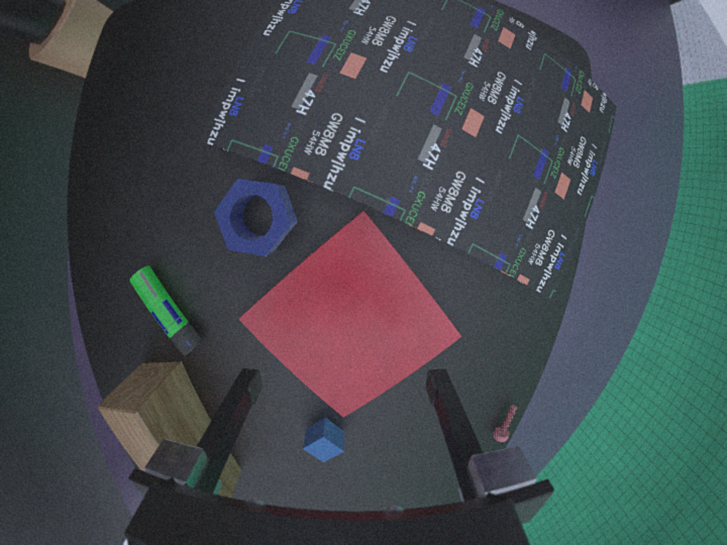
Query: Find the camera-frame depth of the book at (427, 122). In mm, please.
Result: 130 millimetres.
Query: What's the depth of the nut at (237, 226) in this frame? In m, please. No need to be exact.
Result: 0.15 metres.
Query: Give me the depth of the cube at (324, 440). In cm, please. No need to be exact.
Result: 18 centimetres.
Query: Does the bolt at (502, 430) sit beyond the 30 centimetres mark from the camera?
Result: No.
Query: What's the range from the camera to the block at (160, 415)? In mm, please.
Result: 138 millimetres.
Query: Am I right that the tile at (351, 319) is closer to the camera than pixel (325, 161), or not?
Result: No.
